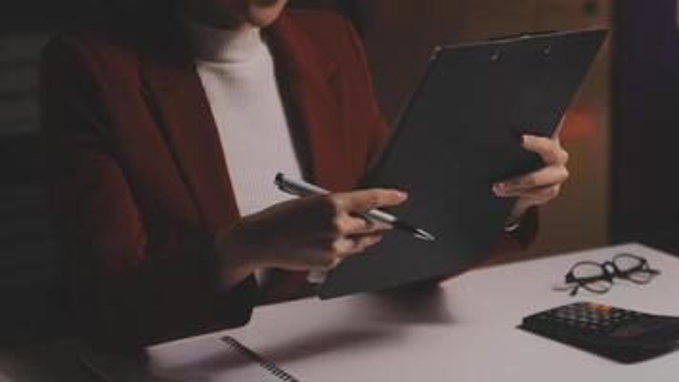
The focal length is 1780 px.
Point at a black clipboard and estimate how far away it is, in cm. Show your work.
Position in the image: (463, 151)
Opposite edges: (333, 297), (551, 33)
Size in pixels = √((551 - 333)² + (297 - 33)²) = 342 px
True size ≈ 30.8 cm
Depth = focal length · true size / size in pixels = 1780 · 30.8 / 342 = 160.3 cm
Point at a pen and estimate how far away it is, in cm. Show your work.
Position in the image: (368, 214)
Opposite edges: (276, 178), (433, 237)
Size in pixels = √((433 - 276)² + (237 - 178)²) = 168 px
True size ≈ 14.7 cm
Depth = focal length · true size / size in pixels = 1780 · 14.7 / 168 = 155.8 cm
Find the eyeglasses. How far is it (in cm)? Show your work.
Position in the image: (607, 274)
Opposite edges: (559, 287), (660, 272)
Size in pixels = √((660 - 559)² + (287 - 272)²) = 102 px
True size ≈ 11.0 cm
Depth = focal length · true size / size in pixels = 1780 · 11.0 / 102 = 192.0 cm
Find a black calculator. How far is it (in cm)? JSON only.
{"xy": [613, 329], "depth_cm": 165.3}
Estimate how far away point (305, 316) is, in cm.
173.1
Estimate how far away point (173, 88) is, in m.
1.755
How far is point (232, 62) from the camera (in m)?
1.833
